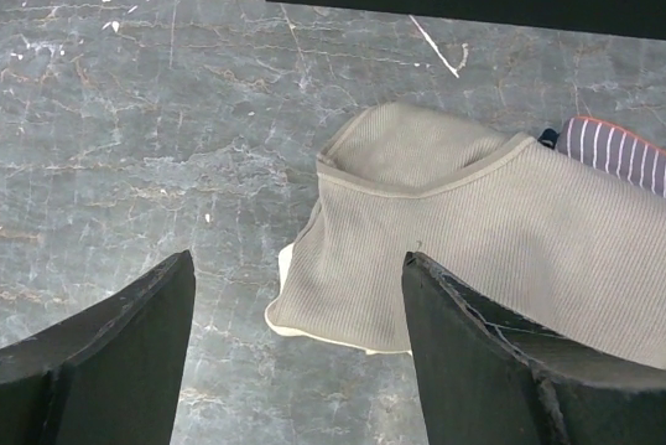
Question: In a selfie-style mirrored version of this photo, is the grey ribbed cloth at 617,268 on the left side?
Answer: yes

Question: Is the pixel column number of the grey ribbed cloth at 617,268 higher than that of the image's centre column?
Answer: yes

